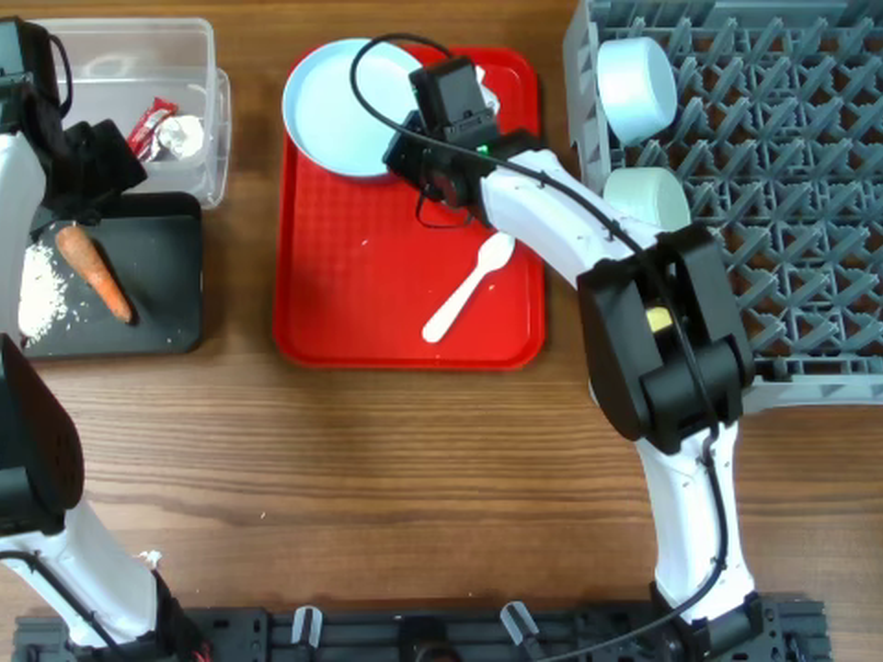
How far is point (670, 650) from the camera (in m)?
0.695
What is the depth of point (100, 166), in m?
0.762
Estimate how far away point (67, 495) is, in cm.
49.8
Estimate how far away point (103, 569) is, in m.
0.607
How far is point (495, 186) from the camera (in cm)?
68.0
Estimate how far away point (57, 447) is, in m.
0.497
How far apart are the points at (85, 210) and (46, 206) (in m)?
0.034
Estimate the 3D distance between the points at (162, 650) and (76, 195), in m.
0.394
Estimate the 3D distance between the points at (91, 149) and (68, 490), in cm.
37.5
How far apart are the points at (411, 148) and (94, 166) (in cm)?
31.1
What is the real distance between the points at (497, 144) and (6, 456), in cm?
45.6
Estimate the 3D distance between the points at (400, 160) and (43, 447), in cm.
50.6
